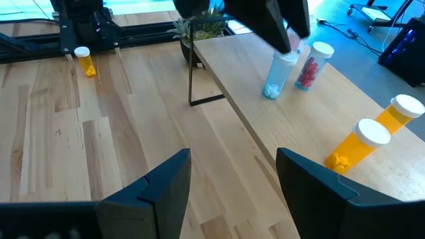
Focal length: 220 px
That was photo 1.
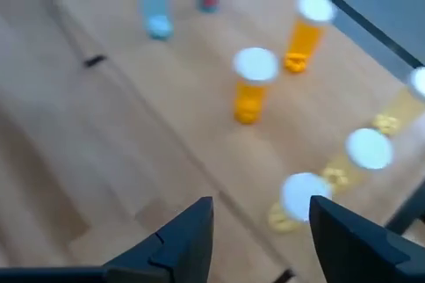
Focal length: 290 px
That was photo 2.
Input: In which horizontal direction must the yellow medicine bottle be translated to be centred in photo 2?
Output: left
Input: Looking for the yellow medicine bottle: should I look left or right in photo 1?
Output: left
